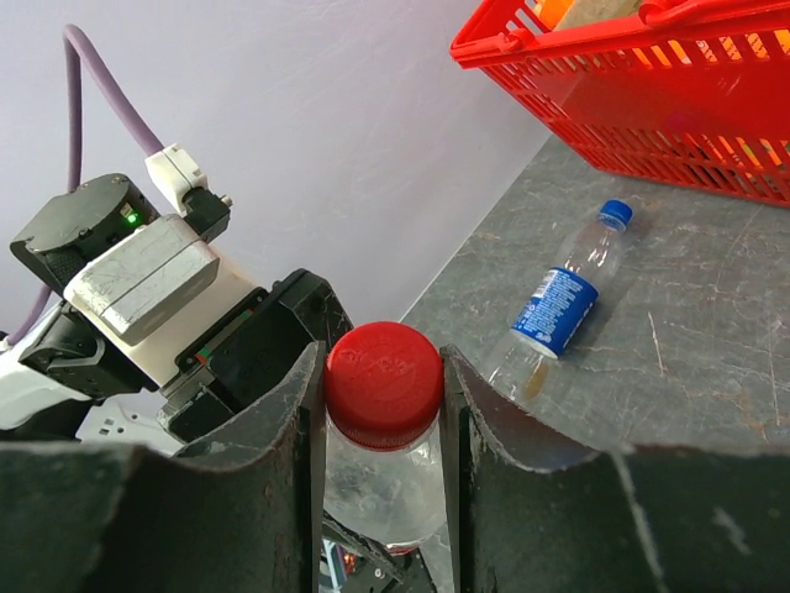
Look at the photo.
From the camera's view, which way would the blue cap @ <614, 213> have to be slid to move it away from the gripper, right or left?

Right.

Which way, right or left, should you tell someone standing in front of the camera and facing it to turn so the blue-labelled bottle @ <556, 309> is straight ahead?

Left.

If the robot shifts sideways to the camera's right, does it go toward or away from the blue cap @ <614, 213>?

Toward.

Hit the blue-labelled bottle @ <556, 309> from its right side, as seen in the image: would it move toward the picture's middle?

Yes.

In OpenGL-style texture coordinates with v = 0 at the bottom of the image, which has the smaller v, the blue-labelled bottle @ <556, 309> or the blue cap @ <614, 213>?

The blue-labelled bottle.

